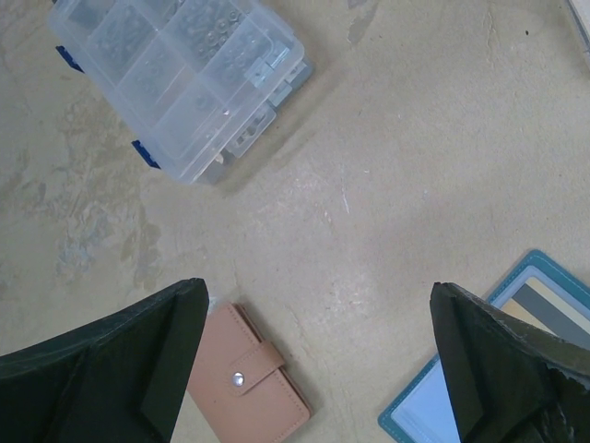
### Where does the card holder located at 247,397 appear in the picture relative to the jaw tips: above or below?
below

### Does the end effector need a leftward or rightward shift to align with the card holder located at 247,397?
left

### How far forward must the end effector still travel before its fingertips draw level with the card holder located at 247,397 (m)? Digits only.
0.018

